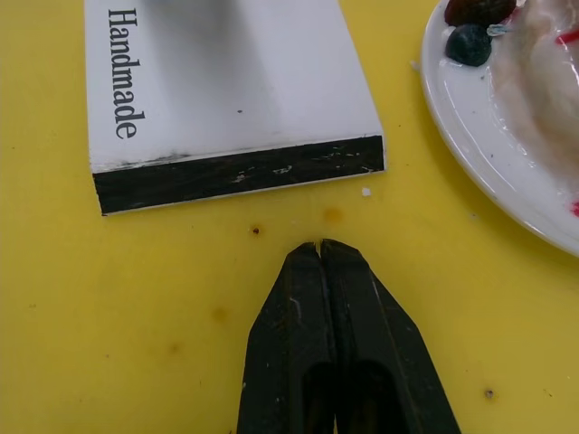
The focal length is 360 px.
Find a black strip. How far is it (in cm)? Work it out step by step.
Location: (141, 187)
Endpoints: (97, 194), (382, 154)
Size in the image = √((382 - 97)² + (194 - 154)²) = 288 px
Actual size ≈ 8.3 cm
Depth = focal length · actual size / size in the image = 360 · 8.3 / 288 = 10.4 cm
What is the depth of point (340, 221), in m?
0.11
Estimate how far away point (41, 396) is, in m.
0.09
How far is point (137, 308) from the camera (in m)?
0.09
